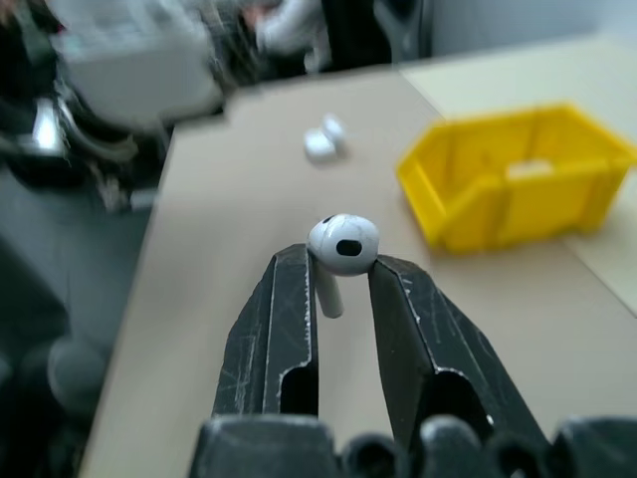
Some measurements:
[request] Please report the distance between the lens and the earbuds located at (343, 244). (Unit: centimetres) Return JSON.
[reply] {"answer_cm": 9.2}
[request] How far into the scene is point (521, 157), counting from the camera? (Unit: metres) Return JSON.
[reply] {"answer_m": 0.381}
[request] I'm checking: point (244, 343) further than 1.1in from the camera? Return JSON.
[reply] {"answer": true}
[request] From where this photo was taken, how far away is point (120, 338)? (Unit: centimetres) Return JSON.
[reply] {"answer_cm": 31.1}
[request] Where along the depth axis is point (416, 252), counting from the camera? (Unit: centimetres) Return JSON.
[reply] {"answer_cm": 33.8}
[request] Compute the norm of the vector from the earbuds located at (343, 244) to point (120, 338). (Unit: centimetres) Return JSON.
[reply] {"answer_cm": 28.3}
